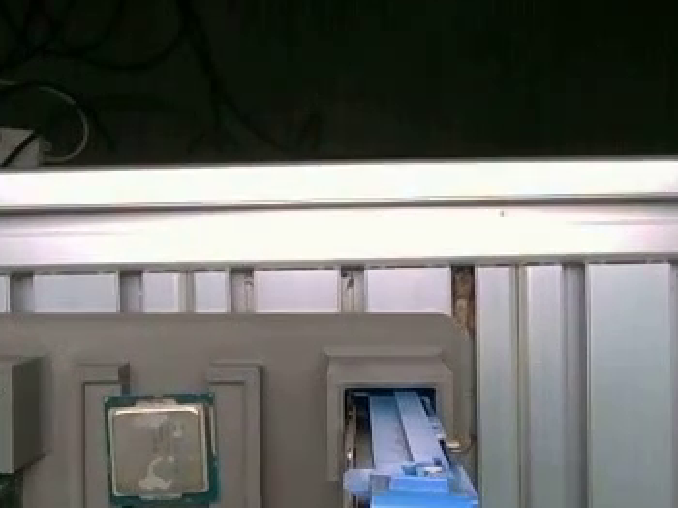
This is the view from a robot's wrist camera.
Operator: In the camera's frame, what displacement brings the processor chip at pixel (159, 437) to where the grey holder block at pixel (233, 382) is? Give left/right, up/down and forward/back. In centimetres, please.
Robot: 2.4 centimetres right, then 1.8 centimetres up, then 0.4 centimetres forward
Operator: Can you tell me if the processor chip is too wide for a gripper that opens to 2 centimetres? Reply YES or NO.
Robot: YES
